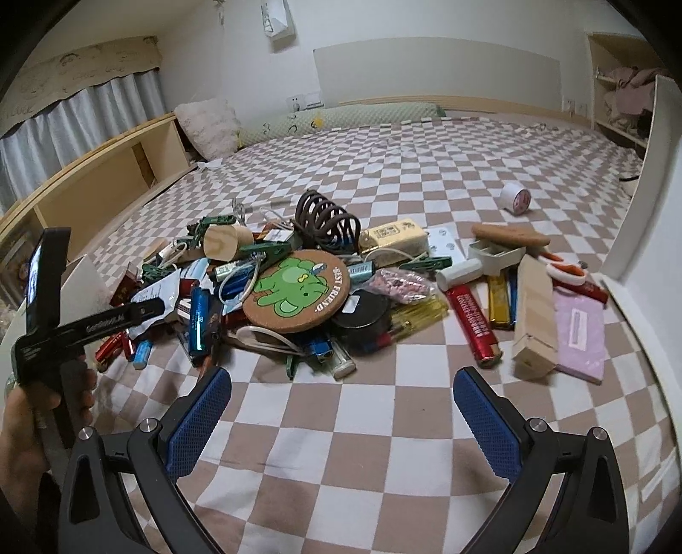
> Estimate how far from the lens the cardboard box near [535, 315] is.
16.2 centimeters
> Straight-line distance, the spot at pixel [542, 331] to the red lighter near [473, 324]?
5.7 centimeters
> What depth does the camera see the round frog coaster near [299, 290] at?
22.0 centimeters
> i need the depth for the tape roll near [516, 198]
29.4 centimeters
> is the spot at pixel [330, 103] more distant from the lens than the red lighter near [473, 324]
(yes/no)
yes
